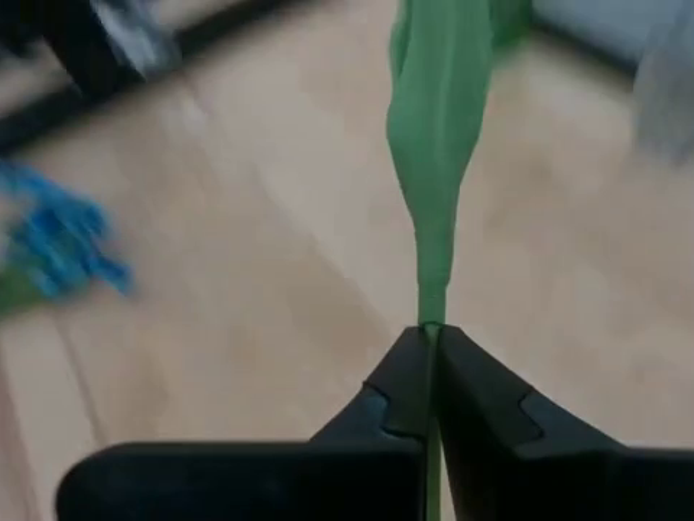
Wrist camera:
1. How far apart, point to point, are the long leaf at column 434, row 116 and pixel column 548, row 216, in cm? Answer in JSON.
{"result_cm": 26.2}
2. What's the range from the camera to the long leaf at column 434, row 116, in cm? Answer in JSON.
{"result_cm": 10.6}
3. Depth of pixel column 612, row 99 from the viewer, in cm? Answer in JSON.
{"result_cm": 38.4}
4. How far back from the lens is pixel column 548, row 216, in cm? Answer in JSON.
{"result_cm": 33.4}
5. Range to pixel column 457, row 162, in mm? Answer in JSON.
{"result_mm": 107}
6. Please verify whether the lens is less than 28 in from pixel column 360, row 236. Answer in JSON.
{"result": true}
